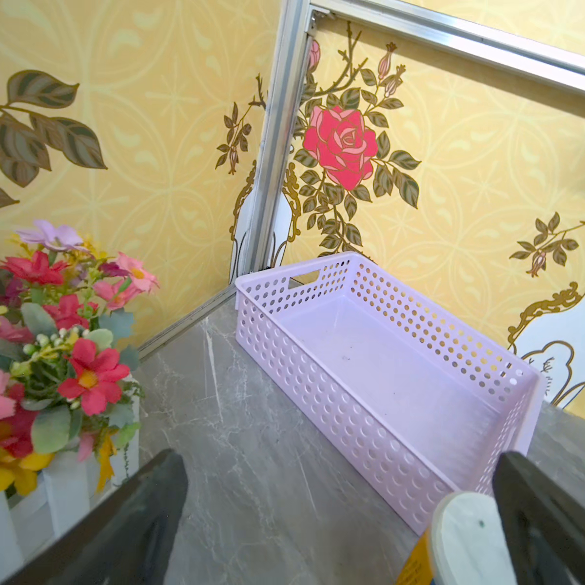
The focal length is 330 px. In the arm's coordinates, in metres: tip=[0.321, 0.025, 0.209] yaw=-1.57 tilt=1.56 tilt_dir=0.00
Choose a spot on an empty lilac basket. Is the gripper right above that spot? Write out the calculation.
Empty lilac basket: at (370, 355)
Going straight down, the gripper lands: below the picture
Gap right in the picture ≈ 0.116 m
Gap up in the picture ≈ 0.326 m
Picture right, in the arm's axes = (cos(yaw), sin(yaw)) = (cos(-1.57), sin(-1.57)) = (0.001, -1.000)
Picture up, in the arm's axes = (-sin(yaw), cos(yaw)) = (1.000, 0.001)
Move = gap right × picture right + gap up × picture up = 0.116 × (0.001, -1.000) + 0.326 × (1.000, 0.001) = (0.326, -0.116) m
Target = tip + move = (0.321, 0.025) + (0.326, -0.116) = (0.647, -0.091) m
Distance to move = √(0.326² + (-0.116)²) = 0.346 m
Lined up (within 0.02 m)? 0.346 ≥ 0.02, so no
